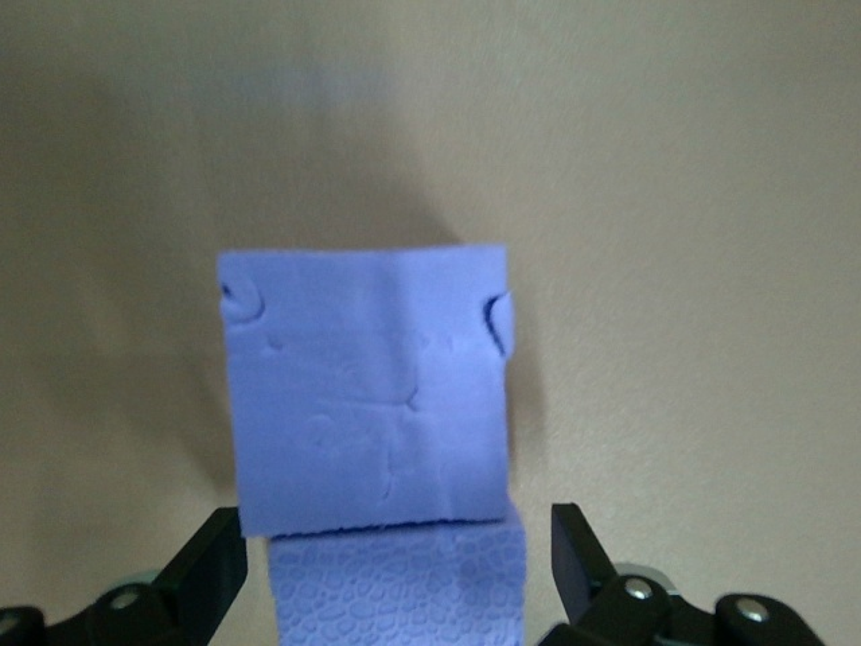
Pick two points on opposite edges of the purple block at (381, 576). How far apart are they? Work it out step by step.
True size: about 5.7 cm
Opposite edges: (271, 576), (523, 576)
Apparent size = 523 - 271 = 252 px
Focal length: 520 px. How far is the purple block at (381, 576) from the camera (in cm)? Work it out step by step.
Distance = focal length * true size / apparent size = 520 * 5.7 / 252 = 11.8 cm
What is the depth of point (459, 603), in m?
0.118
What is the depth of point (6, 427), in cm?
16.7
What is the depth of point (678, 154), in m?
0.167
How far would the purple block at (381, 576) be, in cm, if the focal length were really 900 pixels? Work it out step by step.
Distance = focal length * true size / apparent size = 900 * 5.7 / 252 = 20.4 cm
